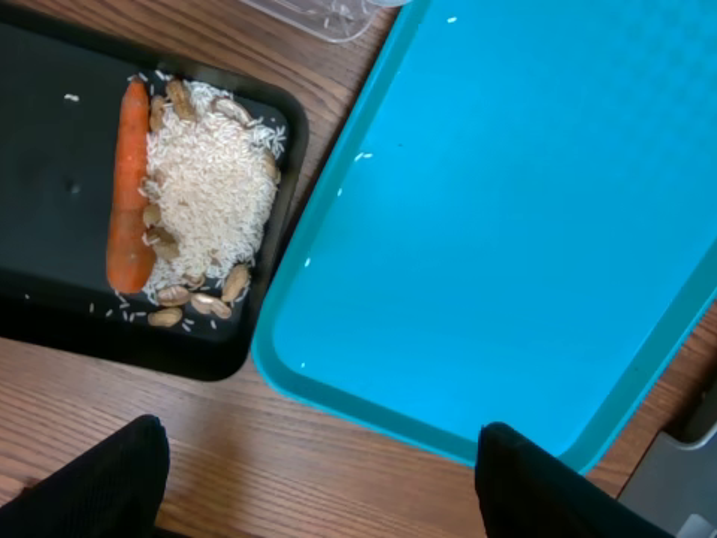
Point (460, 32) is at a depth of 0.307 metres.
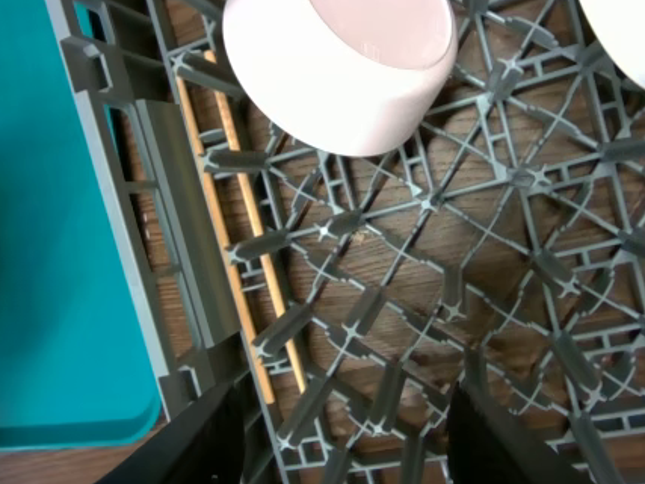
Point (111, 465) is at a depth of 0.419 metres.
